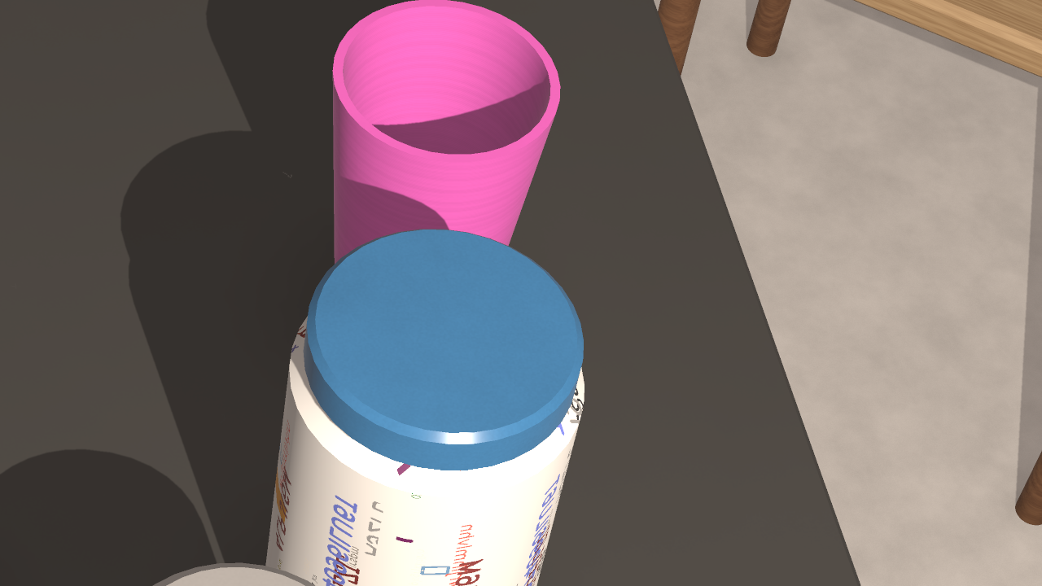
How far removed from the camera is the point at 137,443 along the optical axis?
80.6 centimetres

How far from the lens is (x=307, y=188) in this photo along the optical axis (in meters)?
0.886

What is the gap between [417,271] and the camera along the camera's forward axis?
2.202ft

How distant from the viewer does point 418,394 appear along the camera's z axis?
25.38 inches

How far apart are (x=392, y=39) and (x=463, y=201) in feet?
0.206

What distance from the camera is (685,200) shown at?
90.8 centimetres

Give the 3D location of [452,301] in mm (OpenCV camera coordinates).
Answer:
(-18, 2, 666)

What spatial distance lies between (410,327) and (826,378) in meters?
1.470

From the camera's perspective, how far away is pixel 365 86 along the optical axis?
0.801 metres

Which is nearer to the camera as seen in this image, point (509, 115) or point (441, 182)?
point (441, 182)

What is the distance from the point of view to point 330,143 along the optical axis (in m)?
0.902

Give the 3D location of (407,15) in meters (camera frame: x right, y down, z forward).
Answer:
(-0.035, -0.086, 0.792)

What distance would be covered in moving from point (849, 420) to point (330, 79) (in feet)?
3.980

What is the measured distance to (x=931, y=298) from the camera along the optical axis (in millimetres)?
2176

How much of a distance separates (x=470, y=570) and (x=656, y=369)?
0.632 feet

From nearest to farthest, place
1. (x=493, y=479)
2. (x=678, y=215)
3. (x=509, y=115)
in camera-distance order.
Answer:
(x=493, y=479)
(x=509, y=115)
(x=678, y=215)

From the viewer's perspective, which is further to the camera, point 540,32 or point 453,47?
point 540,32
